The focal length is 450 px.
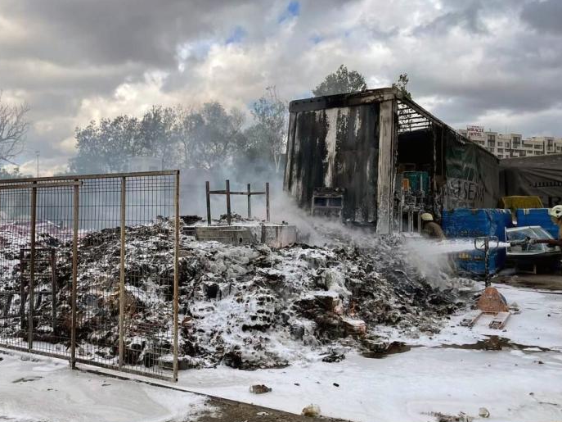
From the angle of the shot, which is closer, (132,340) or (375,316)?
(132,340)

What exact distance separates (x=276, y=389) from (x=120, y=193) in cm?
258

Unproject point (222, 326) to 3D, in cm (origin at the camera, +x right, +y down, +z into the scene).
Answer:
(-73, 146, 570)

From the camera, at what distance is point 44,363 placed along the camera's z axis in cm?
511

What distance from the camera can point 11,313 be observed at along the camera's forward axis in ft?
22.7

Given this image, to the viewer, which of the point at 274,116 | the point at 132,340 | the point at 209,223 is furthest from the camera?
the point at 274,116

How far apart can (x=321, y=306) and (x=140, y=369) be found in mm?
2634

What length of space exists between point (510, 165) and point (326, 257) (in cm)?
2100

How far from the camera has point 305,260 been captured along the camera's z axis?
24.7ft

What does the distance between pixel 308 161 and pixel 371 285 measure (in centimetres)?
717

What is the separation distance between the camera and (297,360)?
526cm

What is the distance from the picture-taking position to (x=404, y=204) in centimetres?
1416

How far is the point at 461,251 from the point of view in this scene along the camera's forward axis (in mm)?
12389

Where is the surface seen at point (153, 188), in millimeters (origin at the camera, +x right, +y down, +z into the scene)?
(-1360, -235, 4816)

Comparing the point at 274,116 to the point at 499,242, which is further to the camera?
the point at 274,116

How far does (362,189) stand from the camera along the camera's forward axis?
13251 mm

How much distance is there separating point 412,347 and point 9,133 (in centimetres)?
3968

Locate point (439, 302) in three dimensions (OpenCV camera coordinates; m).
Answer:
(3.05, 1.76, 8.68)

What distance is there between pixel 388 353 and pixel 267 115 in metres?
40.9

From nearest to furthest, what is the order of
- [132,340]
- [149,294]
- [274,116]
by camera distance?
1. [132,340]
2. [149,294]
3. [274,116]

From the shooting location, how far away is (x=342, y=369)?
4950 millimetres

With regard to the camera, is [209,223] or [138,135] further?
[138,135]

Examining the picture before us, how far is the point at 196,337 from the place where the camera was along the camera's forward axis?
17.9 ft
